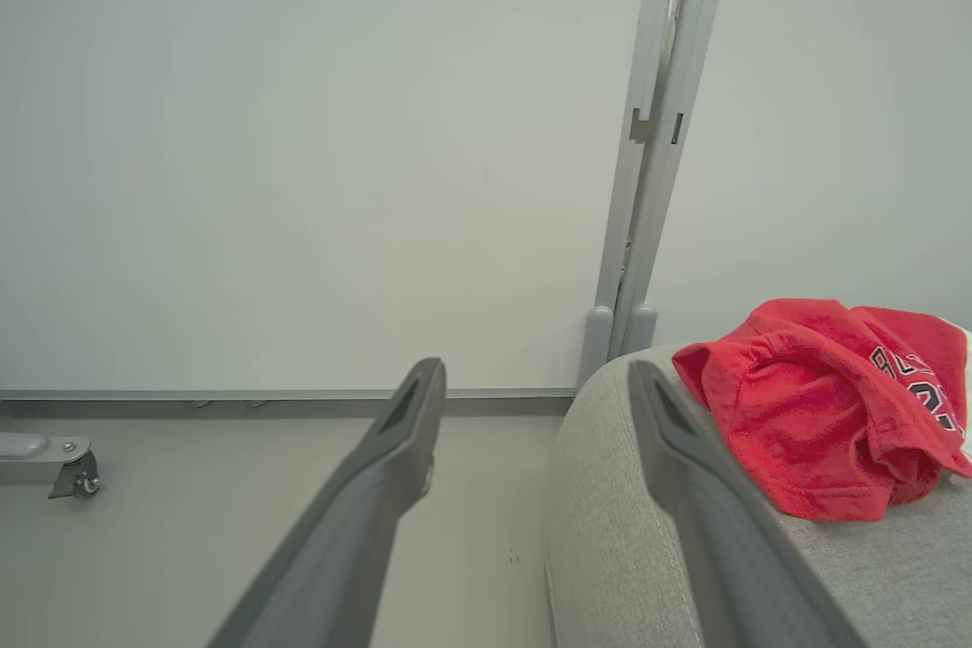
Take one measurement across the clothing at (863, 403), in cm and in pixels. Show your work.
True span ≈ 14.2 cm
Edge pixels: (805, 299), (916, 498)
Apparent span = √((916 - 805)² + (498 - 299)²) = 228 px
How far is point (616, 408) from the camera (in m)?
0.370
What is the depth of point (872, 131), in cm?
56.9
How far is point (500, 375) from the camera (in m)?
0.732
